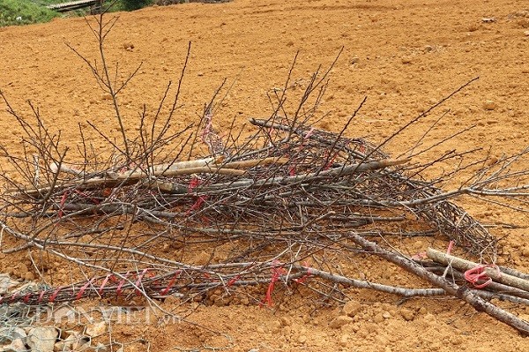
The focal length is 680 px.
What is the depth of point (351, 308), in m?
3.396
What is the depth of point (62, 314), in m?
3.346
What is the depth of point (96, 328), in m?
3.217
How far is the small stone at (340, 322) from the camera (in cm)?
330.9
